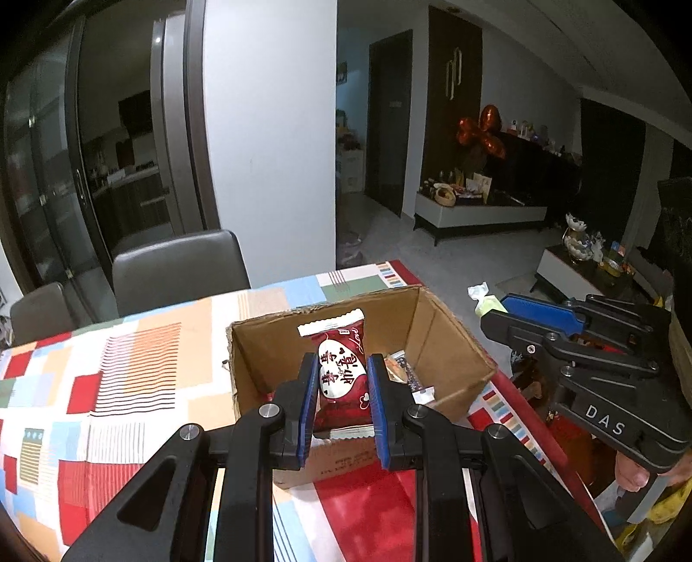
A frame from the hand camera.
| estimated depth of the spot at pixel (354, 265) (centimeters) | 186 |
| the spot at pixel (443, 255) z distance from camera (centimeters) | 216 |
| the spot at pixel (216, 454) to the spot at pixel (443, 255) dist (centimeters) | 232 |
| estimated depth of the spot at pixel (456, 168) (centimeters) | 224 |
| depth margin the spot at pixel (246, 245) over the spot at pixel (216, 454) (centimeters) | 124 |
| distance from camera to the spot at pixel (321, 282) (centimeters) | 59 |
| estimated depth of the spot at pixel (249, 148) (centimeters) | 101 |
